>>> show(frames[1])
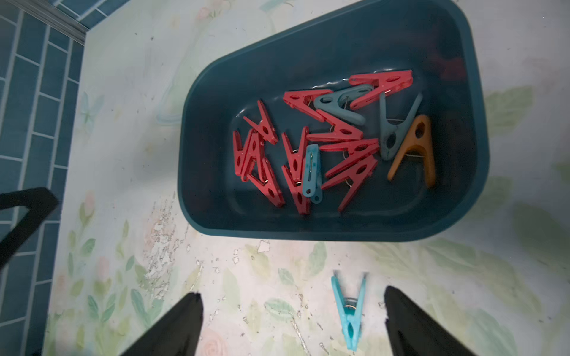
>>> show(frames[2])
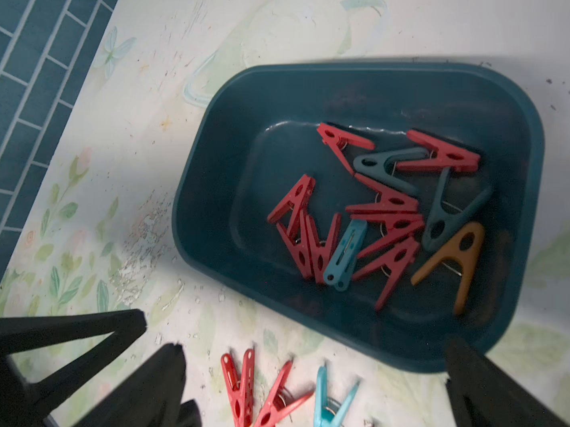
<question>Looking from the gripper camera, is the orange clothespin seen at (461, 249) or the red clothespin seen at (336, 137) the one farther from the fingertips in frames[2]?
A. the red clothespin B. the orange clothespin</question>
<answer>A.</answer>
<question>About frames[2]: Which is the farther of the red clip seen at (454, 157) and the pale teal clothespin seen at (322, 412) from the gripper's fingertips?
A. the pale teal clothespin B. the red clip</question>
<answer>B.</answer>
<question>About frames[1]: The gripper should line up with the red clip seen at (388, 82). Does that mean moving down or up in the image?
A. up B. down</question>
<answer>A.</answer>
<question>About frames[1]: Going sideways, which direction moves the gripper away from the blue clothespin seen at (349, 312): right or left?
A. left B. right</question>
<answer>A.</answer>
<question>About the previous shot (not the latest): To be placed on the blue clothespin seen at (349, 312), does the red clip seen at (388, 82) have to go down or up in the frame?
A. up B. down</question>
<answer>B.</answer>
